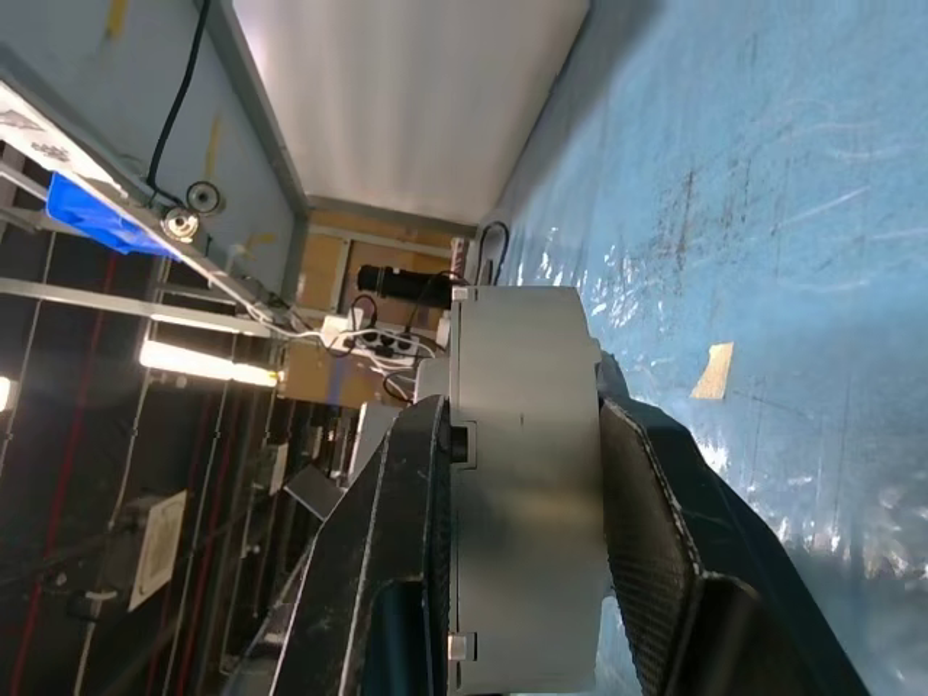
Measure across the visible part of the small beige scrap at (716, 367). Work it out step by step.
Real size ≈ 2.5 cm
Endpoints: (706, 399), (725, 343)
Size in the image = √((725 − 706)² + (399 − 343)²) = 59 px
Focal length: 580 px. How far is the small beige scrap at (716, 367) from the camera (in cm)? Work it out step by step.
Depth = focal length × real size / size in the image = 580 × 2.5 / 59 = 24.6 cm
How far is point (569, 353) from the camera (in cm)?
10.0
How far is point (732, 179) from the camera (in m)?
0.251
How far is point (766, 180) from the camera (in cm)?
22.5
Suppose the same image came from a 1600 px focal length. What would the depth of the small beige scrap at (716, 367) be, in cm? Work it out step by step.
Depth = focal length × real size / size in the image = 1600 × 2.5 / 59 = 67.8 cm
